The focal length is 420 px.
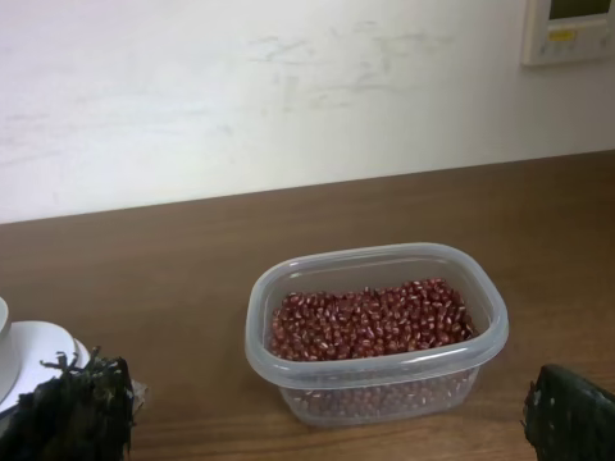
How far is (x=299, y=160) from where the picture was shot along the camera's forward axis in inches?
24.26

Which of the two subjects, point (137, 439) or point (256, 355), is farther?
point (137, 439)

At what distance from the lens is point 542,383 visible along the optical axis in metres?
0.089

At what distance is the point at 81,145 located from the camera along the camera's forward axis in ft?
1.954

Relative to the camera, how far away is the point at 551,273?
0.383 metres

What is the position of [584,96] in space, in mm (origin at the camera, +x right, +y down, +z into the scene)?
(409, -198, 581)

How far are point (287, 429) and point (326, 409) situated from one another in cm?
3.8

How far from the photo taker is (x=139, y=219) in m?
0.599

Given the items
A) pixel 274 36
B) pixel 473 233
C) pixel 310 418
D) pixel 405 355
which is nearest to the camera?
pixel 405 355

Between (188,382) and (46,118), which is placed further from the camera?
(46,118)

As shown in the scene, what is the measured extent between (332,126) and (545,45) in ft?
1.013

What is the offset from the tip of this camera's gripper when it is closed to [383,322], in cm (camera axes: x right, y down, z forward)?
(4.7, 2.9, 19.0)

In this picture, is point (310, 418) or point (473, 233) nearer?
point (310, 418)

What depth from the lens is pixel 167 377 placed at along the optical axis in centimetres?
33.5

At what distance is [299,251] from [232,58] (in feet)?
0.900

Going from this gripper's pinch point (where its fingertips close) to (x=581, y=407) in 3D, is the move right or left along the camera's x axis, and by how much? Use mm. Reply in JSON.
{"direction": "right", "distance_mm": 44}

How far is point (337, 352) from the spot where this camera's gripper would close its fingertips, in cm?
17.7

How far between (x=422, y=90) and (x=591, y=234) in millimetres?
289

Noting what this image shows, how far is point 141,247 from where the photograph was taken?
0.526 m

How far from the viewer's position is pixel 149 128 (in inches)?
23.14

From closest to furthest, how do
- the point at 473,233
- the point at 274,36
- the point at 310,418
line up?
the point at 310,418 < the point at 473,233 < the point at 274,36

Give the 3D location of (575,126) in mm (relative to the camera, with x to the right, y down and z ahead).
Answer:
(409, -159, 602)

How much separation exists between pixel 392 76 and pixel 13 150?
53.3 cm

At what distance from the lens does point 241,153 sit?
608 millimetres

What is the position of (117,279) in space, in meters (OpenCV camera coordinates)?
(-0.208, 0.054, 0.470)

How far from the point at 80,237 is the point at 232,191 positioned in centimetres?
21.2

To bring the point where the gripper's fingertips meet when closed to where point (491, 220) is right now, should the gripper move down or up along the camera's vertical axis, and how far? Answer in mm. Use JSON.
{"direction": "up", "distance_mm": 46}
